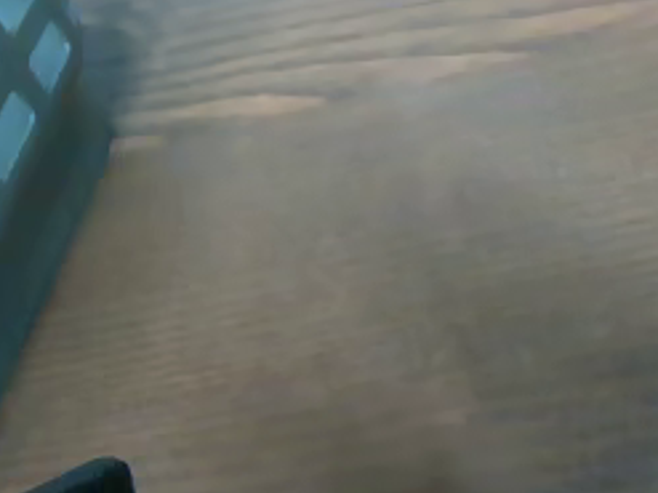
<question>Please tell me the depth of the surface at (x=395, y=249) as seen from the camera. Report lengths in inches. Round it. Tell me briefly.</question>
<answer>Roughly 10 inches from the viewpoint.</answer>
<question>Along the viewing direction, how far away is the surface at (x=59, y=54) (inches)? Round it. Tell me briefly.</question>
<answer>Approximately 12 inches.</answer>
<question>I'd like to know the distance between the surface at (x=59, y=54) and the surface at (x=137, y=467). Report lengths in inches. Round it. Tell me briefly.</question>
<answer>Somewhere around 5 inches.</answer>
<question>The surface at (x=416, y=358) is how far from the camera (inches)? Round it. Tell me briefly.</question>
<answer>About 9 inches.</answer>
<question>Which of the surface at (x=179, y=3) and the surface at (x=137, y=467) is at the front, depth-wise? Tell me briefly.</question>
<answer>The surface at (x=137, y=467) is in front.</answer>
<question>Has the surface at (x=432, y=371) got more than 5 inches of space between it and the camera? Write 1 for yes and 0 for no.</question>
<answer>1</answer>
